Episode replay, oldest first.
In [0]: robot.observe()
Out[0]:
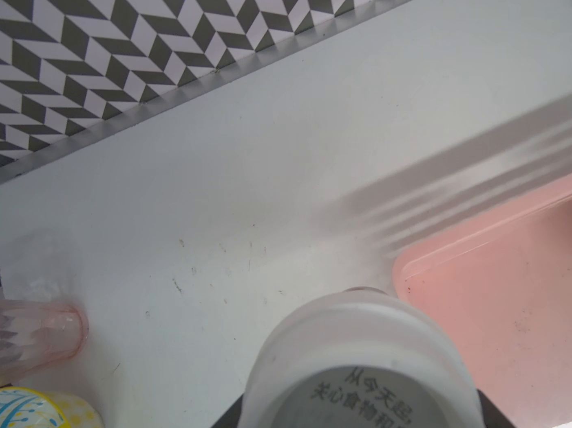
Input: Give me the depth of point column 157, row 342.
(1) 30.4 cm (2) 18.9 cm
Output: 1
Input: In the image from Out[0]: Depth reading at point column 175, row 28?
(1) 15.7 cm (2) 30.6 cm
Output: 2
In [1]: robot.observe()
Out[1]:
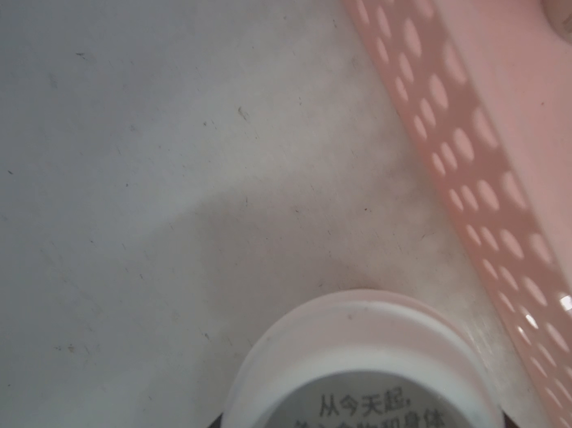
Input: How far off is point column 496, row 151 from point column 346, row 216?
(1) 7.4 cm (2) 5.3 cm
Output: 1
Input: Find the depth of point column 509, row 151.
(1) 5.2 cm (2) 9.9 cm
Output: 1
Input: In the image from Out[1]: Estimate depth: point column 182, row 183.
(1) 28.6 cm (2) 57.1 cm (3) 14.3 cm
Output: 3
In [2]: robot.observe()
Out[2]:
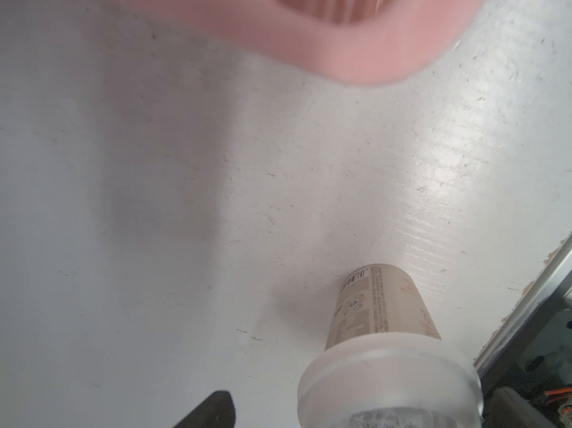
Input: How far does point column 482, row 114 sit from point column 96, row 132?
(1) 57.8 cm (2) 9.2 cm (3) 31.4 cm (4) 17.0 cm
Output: 4
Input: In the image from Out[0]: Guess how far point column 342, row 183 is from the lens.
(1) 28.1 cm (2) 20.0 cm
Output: 1
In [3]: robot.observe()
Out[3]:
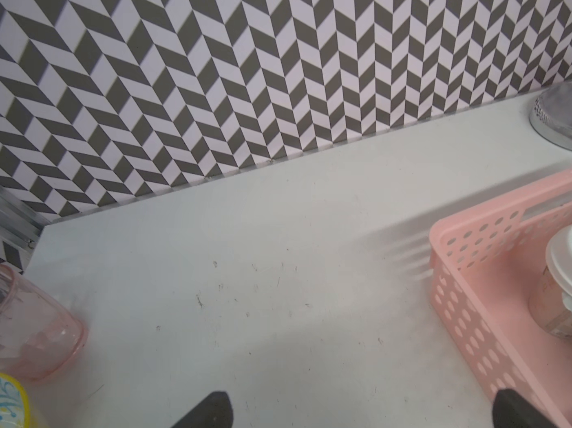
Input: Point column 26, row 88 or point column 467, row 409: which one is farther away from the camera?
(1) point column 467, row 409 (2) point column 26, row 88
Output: 2
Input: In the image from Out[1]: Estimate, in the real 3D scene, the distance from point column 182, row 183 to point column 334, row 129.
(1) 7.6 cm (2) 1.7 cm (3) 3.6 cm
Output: 1
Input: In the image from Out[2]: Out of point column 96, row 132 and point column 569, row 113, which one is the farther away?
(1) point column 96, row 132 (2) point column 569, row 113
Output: 1
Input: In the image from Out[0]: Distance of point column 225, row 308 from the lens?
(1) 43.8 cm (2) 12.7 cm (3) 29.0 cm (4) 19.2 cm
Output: 3
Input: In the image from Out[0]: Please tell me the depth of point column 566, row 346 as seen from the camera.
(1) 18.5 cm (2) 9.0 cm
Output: 1
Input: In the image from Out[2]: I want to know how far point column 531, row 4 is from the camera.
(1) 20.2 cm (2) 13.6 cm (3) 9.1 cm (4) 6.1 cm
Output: 3
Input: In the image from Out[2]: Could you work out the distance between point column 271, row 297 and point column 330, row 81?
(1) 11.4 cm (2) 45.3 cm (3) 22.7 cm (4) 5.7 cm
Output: 1
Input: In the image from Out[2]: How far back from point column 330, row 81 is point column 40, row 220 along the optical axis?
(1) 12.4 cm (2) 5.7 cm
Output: 2
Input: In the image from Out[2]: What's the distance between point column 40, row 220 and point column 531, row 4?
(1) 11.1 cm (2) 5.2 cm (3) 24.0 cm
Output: 3
